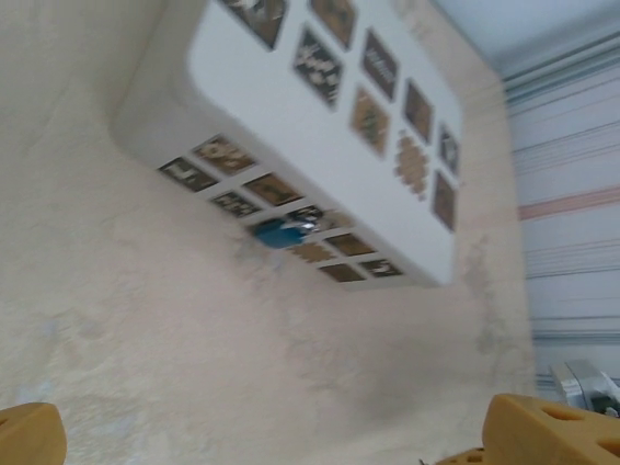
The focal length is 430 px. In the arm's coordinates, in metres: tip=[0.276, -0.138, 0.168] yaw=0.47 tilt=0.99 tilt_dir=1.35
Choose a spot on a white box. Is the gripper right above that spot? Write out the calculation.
White box: at (280, 121)
Going straight down, the gripper lands at: (44, 388)
Error right in the image: about 0.065 m
Error up in the image: about 0.128 m
Image right, in the arm's axes = (cos(yaw), sin(yaw)) = (cos(0.47), sin(0.47)) = (0.892, 0.453)
Image up, in the arm's axes = (-sin(yaw), cos(yaw)) = (-0.453, 0.892)
Move = error right * image right + error up * image up = 0.065 * (0.892, 0.453) + 0.128 * (-0.453, 0.892) = (0.000, 0.144) m
Target = tip + move = (0.276, -0.138) + (0.000, 0.144) = (0.276, 0.006) m
Distance to move = sqrt(0.000^2 + 0.144^2) = 0.144 m
Lined up (within 0.02 m)? 0.144 >= 0.02, so no
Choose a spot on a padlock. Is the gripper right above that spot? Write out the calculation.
Padlock: at (283, 231)
Going straight down, the gripper lands at: (44, 388)
Error right in the image: about 0.121 m
Error up in the image: about 0.095 m
Image right, in the arm's axes = (cos(yaw), sin(yaw)) = (cos(0.47), sin(0.47)) = (0.892, 0.453)
Image up, in the arm's axes = (-sin(yaw), cos(yaw)) = (-0.453, 0.892)
Move = error right * image right + error up * image up = 0.121 * (0.892, 0.453) + 0.095 * (-0.453, 0.892) = (0.065, 0.140) m
Target = tip + move = (0.276, -0.138) + (0.065, 0.140) = (0.341, 0.002) m
Distance to move = sqrt(0.065^2 + 0.140^2) = 0.154 m
Lined up (within 0.02 m)? 0.154 >= 0.02, so no
